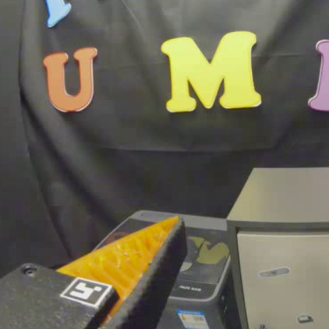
Does the point at x=130, y=201 appear deeper in the image than the beige cabinet at x=309, y=267? yes
What distance is the point at x=131, y=82 from the camera at? Tell me briefly. Maybe 1101mm.
Is the point at x=61, y=144 more than 740mm from where the picture was taken? yes
Please tell me the depth of the point at x=95, y=162 as seen from the camera. Tell me briefly. 1298mm.
Kindly provide the distance between the point at x=130, y=201 and the point at x=95, y=162. Tell me briefly. Around 255mm, point to point.
please estimate depth for the point at x=316, y=74
Tell me briefly. Estimated at 836mm.
